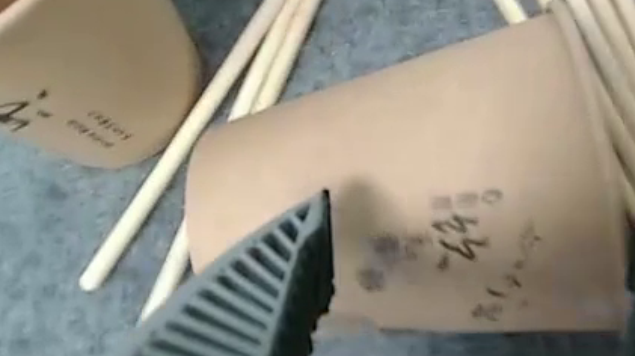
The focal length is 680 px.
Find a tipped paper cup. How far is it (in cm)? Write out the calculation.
Pixel: (407, 153)
Edge pixels: (360, 77), (453, 330)
Apparent size = √((453 - 360)² + (330 - 77)²) = 270 px
Real size ≈ 5.5 cm
Distance from the camera = focal length · real size / apparent size = 680 · 5.5 / 270 = 13.9 cm
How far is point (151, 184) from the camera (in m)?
0.194
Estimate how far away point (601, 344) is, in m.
0.164
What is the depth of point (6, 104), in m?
0.145
